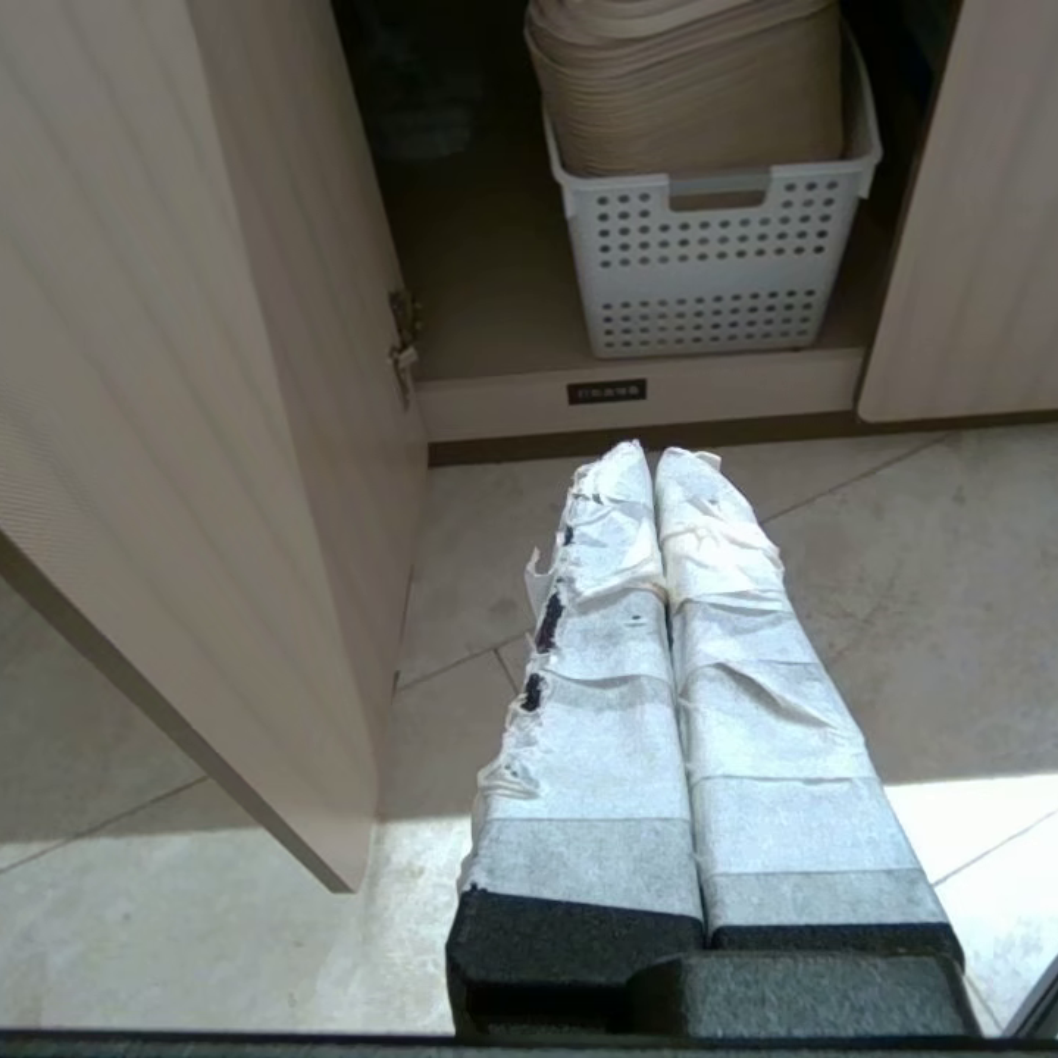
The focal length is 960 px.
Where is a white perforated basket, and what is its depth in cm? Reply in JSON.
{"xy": [704, 276], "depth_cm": 82.9}
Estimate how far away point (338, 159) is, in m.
0.648
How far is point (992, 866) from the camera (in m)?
0.695
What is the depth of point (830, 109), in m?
0.762
